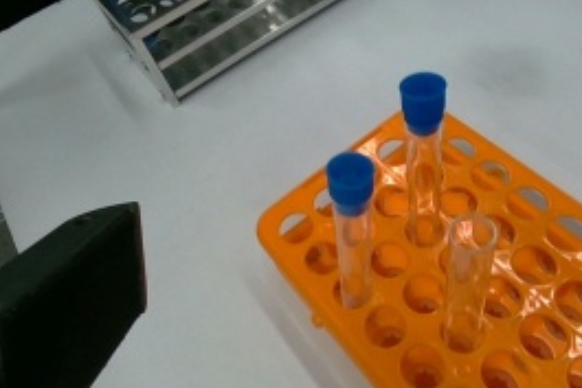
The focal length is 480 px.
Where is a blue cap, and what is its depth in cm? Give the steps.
Location: (424, 84)
Edge pixels: (422, 73), (422, 134)
Size in the image = 134 - 73 = 61 px
True size ≈ 2.2 cm
Depth = focal length × true size / size in the image = 480 × 2.2 / 61 = 17.3 cm
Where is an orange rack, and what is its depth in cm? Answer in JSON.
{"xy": [556, 384], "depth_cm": 17.9}
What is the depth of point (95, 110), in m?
0.396
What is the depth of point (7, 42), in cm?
47.8
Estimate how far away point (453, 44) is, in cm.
36.5
